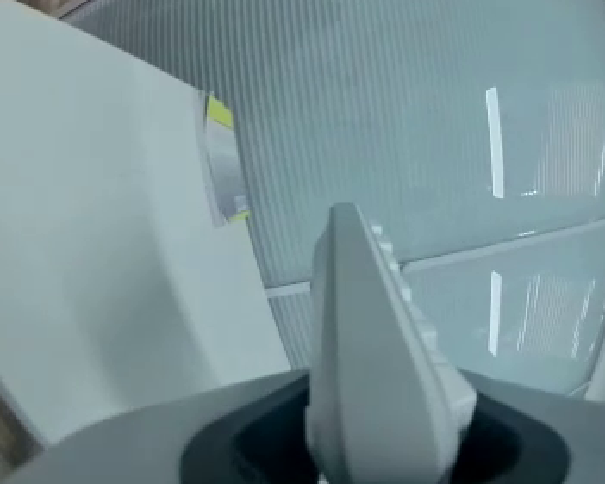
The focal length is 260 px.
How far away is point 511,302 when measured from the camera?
1.487ft

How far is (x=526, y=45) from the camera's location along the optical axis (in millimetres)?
321

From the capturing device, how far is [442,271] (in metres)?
0.474

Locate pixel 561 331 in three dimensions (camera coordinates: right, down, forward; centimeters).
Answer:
(65.1, 24.7, 43.8)

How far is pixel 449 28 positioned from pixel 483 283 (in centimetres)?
53.7

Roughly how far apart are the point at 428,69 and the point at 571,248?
523 mm

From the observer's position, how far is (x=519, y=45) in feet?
1.068

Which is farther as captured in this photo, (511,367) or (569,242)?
(511,367)

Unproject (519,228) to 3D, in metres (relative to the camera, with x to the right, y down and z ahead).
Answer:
(0.446, -0.030, 0.416)

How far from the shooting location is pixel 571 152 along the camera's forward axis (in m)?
0.348

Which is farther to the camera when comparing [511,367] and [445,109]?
[511,367]

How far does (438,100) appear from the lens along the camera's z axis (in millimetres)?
399

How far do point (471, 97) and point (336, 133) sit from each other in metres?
0.270

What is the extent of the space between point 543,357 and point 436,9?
0.885 metres

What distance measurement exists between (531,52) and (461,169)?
31.5 cm

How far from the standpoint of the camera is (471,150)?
0.406 meters

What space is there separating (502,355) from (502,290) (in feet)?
0.634

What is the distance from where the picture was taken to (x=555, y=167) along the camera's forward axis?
0.367m

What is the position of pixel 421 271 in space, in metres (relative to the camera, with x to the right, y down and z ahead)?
(0.236, 0.061, 0.483)

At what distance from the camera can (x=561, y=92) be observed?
0.323 meters

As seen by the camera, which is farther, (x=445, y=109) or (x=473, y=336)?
(x=473, y=336)
